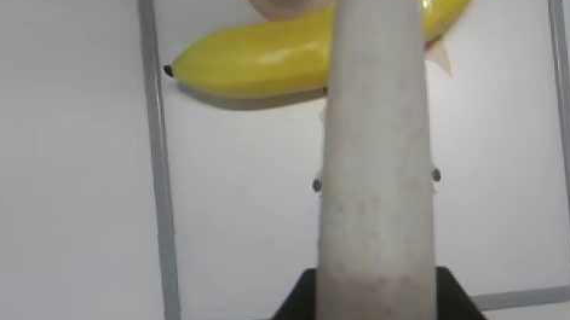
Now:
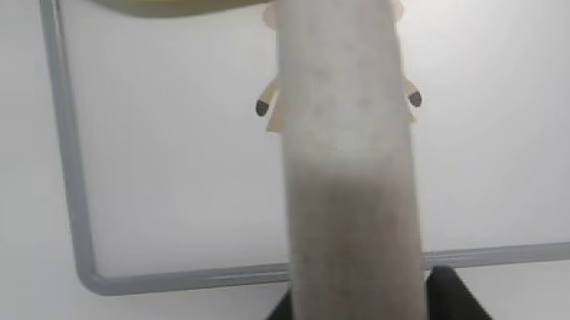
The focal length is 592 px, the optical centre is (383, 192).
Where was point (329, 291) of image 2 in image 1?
moved
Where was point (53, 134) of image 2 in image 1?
[150, 201]
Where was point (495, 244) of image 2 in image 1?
[504, 289]
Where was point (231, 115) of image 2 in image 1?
[296, 186]
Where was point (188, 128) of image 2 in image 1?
[261, 196]
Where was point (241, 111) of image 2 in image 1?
[303, 183]
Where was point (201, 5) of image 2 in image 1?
[276, 102]
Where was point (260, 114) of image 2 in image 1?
[316, 190]
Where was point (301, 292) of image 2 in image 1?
on the gripper
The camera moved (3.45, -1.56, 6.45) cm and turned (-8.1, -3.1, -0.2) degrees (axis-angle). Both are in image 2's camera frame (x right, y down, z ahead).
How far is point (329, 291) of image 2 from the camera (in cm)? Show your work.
In image 1: it moved, so can't triangulate
Depth by eye ≈ 7.7 cm
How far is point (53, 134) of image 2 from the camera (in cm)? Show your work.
In image 1: (150, 201)
Lens distortion: small
Corrected for the turn = (150, 201) rotated by (8.1, 3.1, 0.2) degrees = (185, 117)
Shift in x = 185 − 53 = 132 px
Pixels from centre = 185 − 383 = -198 px
Depth = (focal length × move right − pixels from centre × move ahead) ÷ shift = (592 × 3.45 − (-198) × 6.45) ÷ 132 = (2042.4 − (-1277.1)) ÷ 132 = 3319.5 ÷ 132 = 25.1 cm
